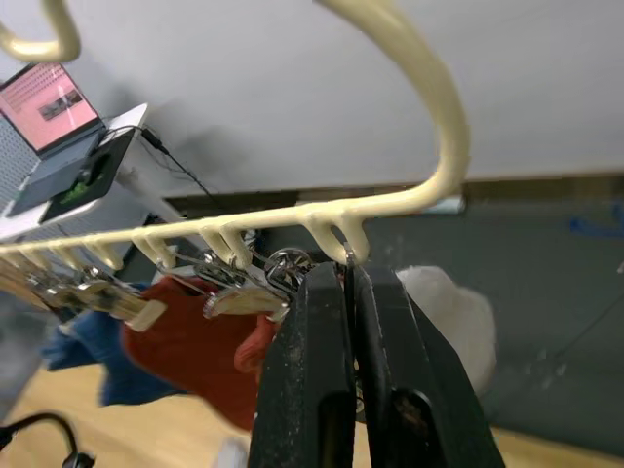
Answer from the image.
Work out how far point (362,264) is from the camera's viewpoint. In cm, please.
9.2 centimetres

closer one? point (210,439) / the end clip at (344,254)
The end clip at (344,254)

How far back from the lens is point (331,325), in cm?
6.9 centimetres

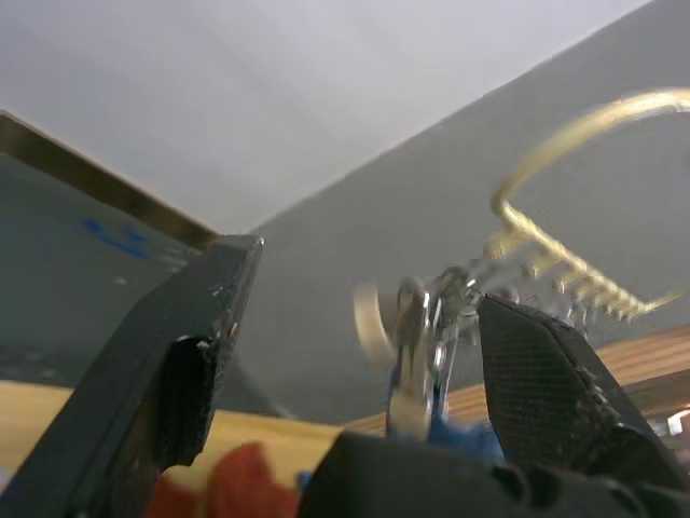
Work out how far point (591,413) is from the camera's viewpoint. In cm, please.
6.5 centimetres

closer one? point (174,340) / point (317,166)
Point (174,340)

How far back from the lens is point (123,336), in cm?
6.3 centimetres

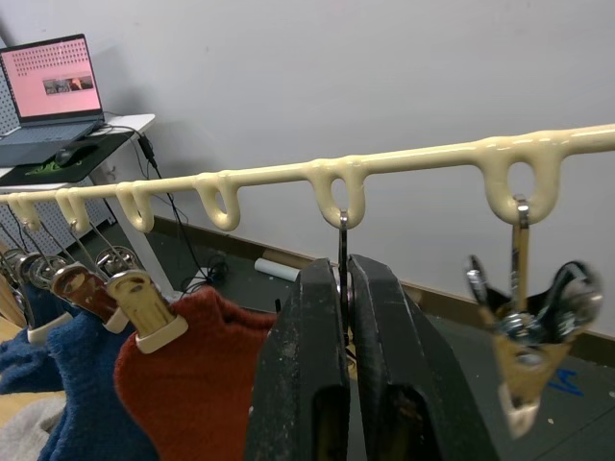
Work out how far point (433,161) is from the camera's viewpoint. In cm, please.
9.8 centimetres

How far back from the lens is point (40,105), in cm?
105.9 centimetres

